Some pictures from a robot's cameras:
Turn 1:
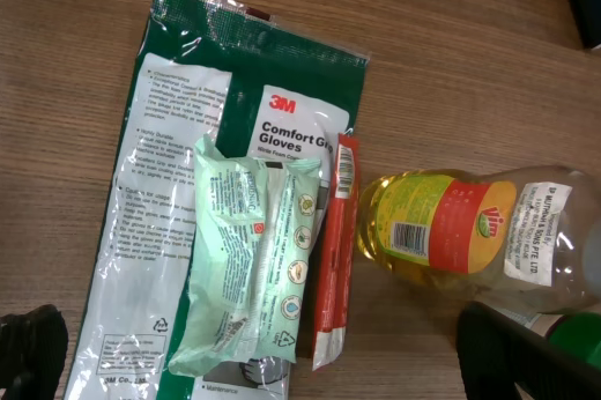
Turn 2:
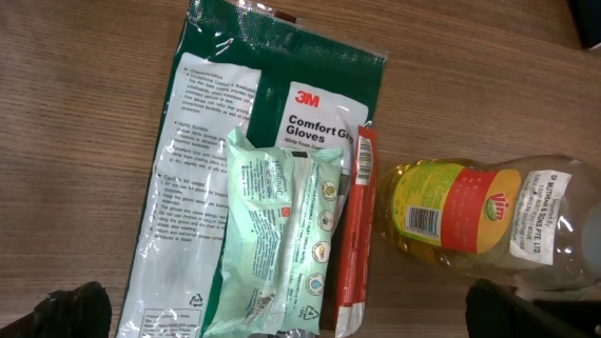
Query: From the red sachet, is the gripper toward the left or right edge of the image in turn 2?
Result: left
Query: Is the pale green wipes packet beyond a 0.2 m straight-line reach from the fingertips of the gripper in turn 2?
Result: No
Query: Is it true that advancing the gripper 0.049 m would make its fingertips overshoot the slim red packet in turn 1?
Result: No
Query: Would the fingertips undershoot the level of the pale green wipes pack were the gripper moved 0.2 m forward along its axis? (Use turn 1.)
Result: No
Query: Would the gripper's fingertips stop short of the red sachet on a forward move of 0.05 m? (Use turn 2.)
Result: Yes
